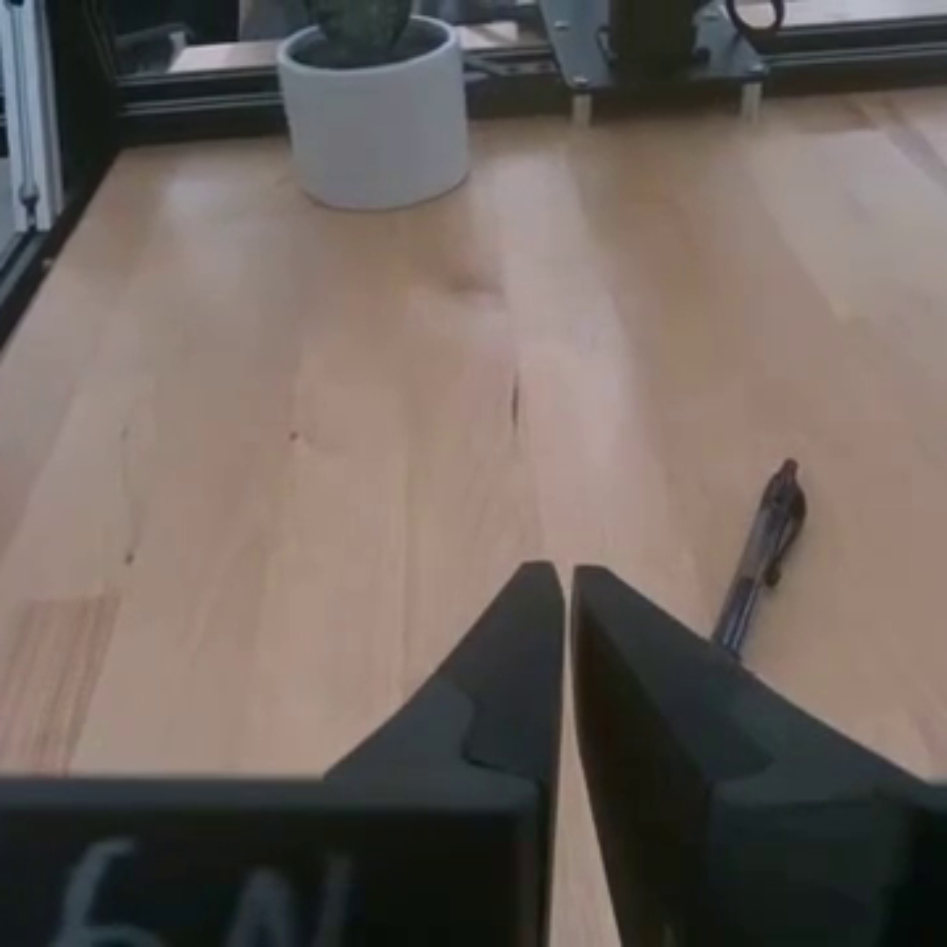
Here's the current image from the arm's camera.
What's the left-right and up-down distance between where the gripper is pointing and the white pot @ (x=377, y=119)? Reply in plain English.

To face the white pot head-on, the hand should translate 0.070 m left and 0.073 m up.

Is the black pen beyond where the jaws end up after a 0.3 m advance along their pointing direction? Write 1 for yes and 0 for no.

0

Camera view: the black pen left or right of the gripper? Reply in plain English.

The black pen is positioned to the gripper's right.

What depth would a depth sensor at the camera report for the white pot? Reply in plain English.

From where the picture was taken, the white pot is about 0.443 m away.

